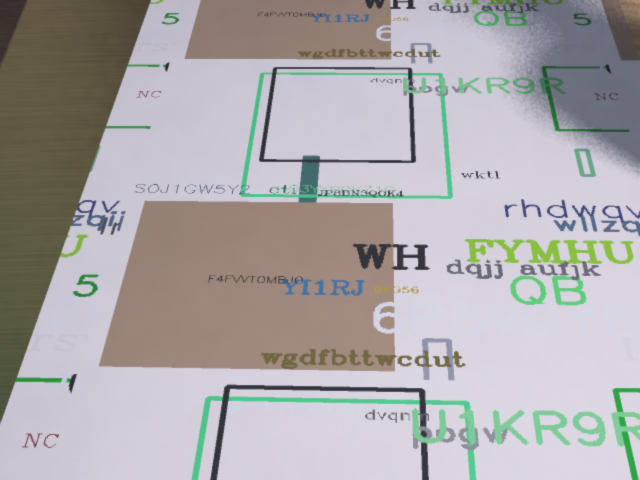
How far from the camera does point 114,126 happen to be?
42.4 cm

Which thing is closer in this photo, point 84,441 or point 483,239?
point 84,441

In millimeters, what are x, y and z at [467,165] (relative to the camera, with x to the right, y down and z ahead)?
(53, -27, 399)

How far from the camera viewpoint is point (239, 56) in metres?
0.464

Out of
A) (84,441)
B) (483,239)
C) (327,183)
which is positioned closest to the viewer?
(84,441)

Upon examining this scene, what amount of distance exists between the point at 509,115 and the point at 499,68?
0.116 ft

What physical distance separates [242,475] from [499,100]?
204mm

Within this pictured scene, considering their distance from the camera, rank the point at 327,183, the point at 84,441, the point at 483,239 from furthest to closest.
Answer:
the point at 327,183, the point at 483,239, the point at 84,441

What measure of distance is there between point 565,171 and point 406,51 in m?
0.102

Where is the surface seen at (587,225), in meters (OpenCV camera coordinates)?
(0.089, -0.005, 0.370)

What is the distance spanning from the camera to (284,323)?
1.103 feet

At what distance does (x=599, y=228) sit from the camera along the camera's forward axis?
0.369 meters

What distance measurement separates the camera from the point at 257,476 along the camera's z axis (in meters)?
0.291

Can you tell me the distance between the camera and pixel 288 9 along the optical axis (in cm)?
49.6

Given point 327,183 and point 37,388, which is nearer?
point 37,388

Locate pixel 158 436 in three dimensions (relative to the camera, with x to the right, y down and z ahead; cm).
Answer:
(-4.4, 5.3, 30.2)

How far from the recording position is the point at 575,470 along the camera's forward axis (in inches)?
11.42

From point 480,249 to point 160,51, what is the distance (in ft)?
0.591

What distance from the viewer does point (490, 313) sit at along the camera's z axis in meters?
0.338

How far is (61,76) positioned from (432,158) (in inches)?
6.29

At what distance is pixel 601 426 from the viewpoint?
0.990ft

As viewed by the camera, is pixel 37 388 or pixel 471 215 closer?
pixel 37 388

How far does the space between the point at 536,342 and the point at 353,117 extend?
13.4cm
